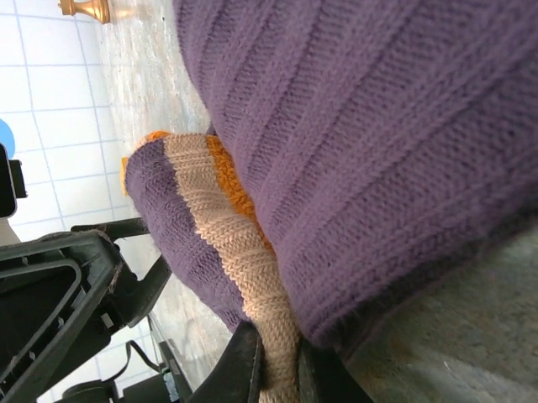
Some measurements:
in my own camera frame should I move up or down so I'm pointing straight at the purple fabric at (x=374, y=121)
up
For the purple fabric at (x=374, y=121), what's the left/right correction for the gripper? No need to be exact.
right: 14 millimeters
